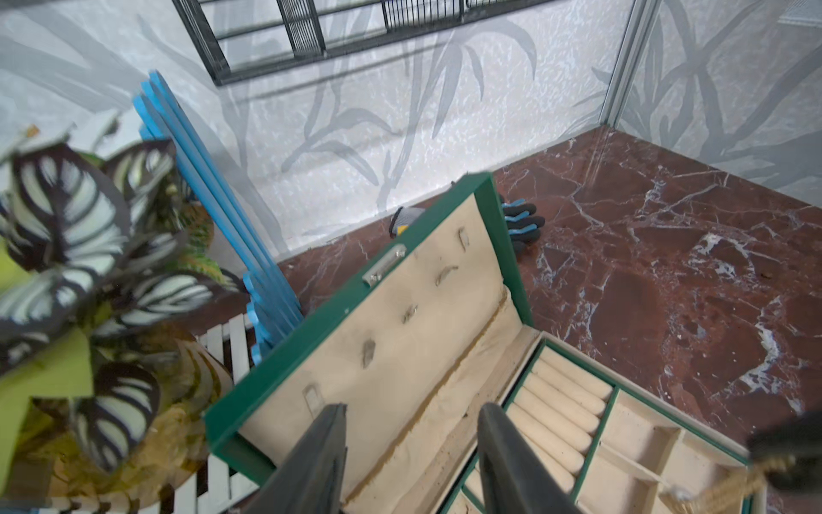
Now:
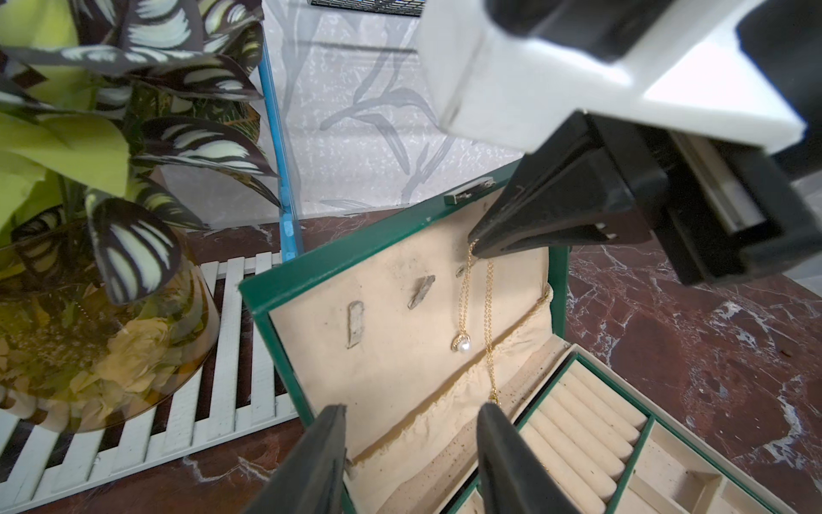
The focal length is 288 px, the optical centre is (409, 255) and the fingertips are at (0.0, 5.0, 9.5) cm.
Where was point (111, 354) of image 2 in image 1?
[146, 445]
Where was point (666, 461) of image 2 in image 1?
[635, 422]
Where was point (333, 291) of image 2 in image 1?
[286, 387]
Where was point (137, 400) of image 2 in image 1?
[180, 472]
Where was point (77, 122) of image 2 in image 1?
[45, 348]
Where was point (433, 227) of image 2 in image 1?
[362, 304]
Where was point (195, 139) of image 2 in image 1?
[148, 285]
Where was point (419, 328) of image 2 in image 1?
[378, 378]
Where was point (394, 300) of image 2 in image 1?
[346, 368]
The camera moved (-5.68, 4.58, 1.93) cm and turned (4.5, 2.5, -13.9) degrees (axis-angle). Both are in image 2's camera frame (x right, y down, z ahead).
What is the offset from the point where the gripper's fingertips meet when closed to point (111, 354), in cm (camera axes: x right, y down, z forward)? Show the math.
In image 1: (146, 445)
Lens distortion: small, but non-square pixels can throw off triangulation
Estimated depth ≈ 21.5 cm
Right of the camera ≈ -22.3 cm
Down from the camera ≈ 6.9 cm
From the fingertips = (right, down, depth) - fingertips = (-22.3, 6.9, 21.5) - (0.0, 5.0, 9.5) = (-22.3, 1.9, 12.0) cm
If I closed now, would that point be between the fingertips? no
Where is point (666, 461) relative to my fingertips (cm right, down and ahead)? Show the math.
In image 1: (635, 422)
Lens distortion: small
Corrected for the turn = (635, 422) rotated by (-4.5, -2.5, 13.9) degrees = (578, 498)
Disparity in x = 578 - 666 = -88 px
Pixels from centre = 578 - 409 = 169 px
Depth = (focal length · move right - pixels from centre · move ahead) / disparity = (288 · (-5.68) - 169 · 1.93) / (-88) = (-1635.84 - 326.17) / (-88) = -1962.01 / (-88) = 22.3 cm
Right of the camera ≈ 20.0 cm
Down from the camera ≈ 14.9 cm
From the fingertips = (right, down, depth) - fingertips = (20.0, 14.9, 22.3) - (0.0, 5.0, 9.5) = (20.0, 9.9, 12.8) cm
If I closed now, would that point be between the fingertips? no
